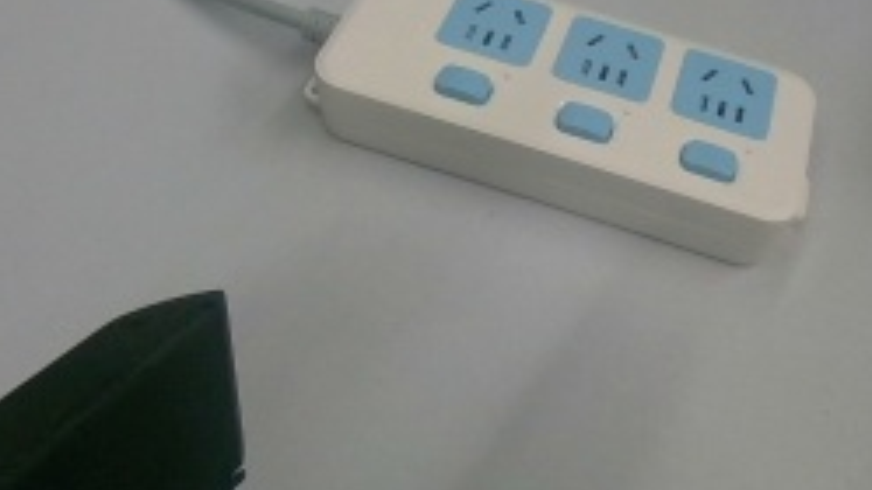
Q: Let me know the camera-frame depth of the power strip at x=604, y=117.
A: about 24.9 centimetres
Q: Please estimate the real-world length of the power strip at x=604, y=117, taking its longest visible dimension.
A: about 16.5 centimetres
